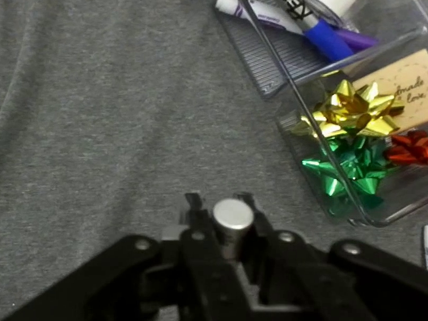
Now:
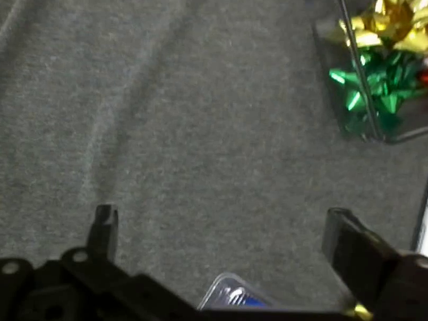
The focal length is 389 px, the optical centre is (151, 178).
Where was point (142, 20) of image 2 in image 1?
[115, 138]
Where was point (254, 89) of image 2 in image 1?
[233, 187]
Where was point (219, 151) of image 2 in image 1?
hidden
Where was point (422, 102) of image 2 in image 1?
[395, 178]
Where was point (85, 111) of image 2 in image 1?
[67, 234]
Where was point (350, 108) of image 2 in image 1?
[330, 193]
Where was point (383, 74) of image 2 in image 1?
[352, 157]
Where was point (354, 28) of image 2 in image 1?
[317, 122]
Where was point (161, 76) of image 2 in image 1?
[140, 187]
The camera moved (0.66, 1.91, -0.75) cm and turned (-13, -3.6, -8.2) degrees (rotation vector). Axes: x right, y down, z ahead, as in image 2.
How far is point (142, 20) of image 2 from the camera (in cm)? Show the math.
Same point in image 1: (115, 138)
Lens distortion: small
Without the rotation = (115, 138) rotated by (13, 3.6, 8.2) degrees = (151, 42)
Shift in y = 42 - 20 = 22 px
Pixels from centre = 42 - 178 = -136 px
Depth = (focal length × move down - pixels from centre × move ahead) / shift = (389 × 1.91 - (-136) × (-0.75)) / 22 = (742.99 - 102) / 22 = 640.99 / 22 = 29.1 cm
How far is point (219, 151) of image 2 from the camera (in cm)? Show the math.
Same point in image 1: hidden, so can't triangulate
Estimated depth ≈ 30.3 cm
